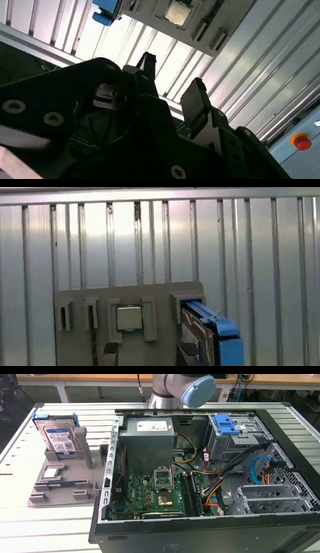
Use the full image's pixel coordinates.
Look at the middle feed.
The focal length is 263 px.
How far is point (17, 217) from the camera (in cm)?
37.1
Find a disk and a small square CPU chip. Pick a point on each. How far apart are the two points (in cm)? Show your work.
Disk: at (212, 337), depth ≈ 22.0 cm
Small square CPU chip: at (130, 318), depth ≈ 35.2 cm
Offset in the image plane ≈ 7.2 cm
Depth offset = 35.2 − 22.0 = 13.2 cm
Total distance = √(offset in the image plane² + depth offset²) = √(7.2² + 13.2²) = 15.0 cm
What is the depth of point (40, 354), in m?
0.367
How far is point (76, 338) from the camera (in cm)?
36.2
